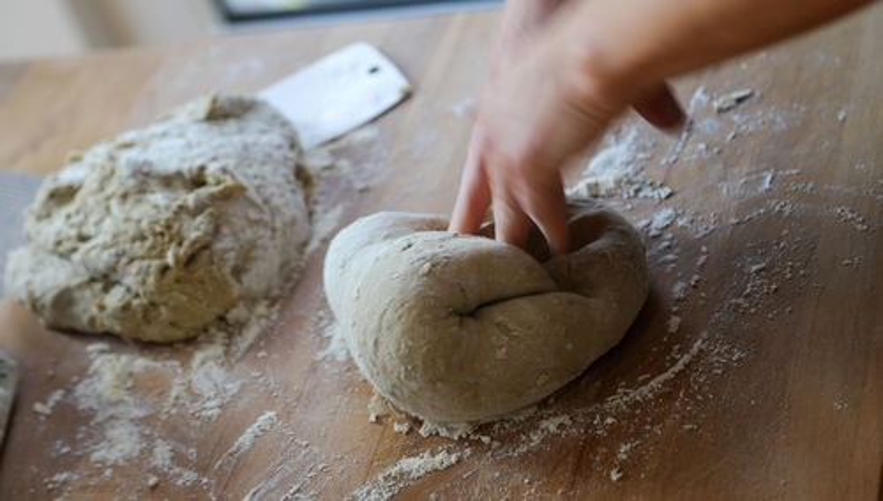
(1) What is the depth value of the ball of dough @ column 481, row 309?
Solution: 87.2 cm.
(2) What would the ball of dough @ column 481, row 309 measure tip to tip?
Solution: 22.0 cm.
